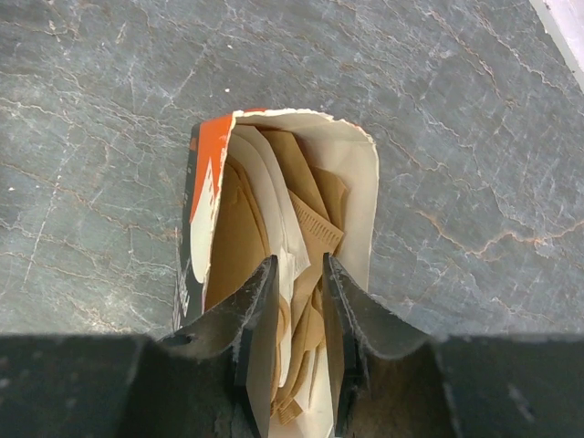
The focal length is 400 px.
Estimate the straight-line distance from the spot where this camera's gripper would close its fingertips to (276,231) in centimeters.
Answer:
3.5

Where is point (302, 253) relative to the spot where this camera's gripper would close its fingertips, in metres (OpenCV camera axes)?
(0.001, -0.003, 0.020)

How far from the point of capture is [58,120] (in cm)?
22.4

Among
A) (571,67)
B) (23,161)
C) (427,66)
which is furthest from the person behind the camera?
(571,67)

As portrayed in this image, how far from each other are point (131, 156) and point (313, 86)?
0.124 meters

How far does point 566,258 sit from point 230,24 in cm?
36.6

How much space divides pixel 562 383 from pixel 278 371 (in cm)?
14.9

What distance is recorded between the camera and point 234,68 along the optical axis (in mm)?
246

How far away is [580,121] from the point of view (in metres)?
0.342

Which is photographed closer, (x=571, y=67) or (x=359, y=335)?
(x=359, y=335)

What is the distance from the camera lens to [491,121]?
313 mm

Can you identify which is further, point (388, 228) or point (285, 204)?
point (388, 228)

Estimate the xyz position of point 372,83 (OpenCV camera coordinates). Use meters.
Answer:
(0.057, -0.095, 0.275)

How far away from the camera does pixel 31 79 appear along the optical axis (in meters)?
0.216

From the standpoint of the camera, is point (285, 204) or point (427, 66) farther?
point (427, 66)

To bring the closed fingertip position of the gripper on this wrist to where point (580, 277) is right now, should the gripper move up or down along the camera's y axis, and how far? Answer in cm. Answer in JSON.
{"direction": "down", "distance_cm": 4.2}

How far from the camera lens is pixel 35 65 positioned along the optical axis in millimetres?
215

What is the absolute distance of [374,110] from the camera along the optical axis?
28.0 centimetres

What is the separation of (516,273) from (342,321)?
0.333m

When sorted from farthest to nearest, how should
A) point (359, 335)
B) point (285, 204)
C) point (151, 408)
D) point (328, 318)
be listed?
point (285, 204), point (328, 318), point (359, 335), point (151, 408)

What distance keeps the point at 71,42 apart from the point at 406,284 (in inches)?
11.01

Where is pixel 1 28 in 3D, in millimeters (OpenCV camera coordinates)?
(-150, -99, 208)

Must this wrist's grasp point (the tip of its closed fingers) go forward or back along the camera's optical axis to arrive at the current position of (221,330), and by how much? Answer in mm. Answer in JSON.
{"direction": "back", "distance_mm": 69}

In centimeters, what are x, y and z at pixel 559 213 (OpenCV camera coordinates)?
(24.9, -0.5, 35.6)

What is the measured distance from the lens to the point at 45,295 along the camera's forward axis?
9.42 inches

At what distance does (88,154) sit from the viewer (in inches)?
9.11

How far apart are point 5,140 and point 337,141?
0.182m
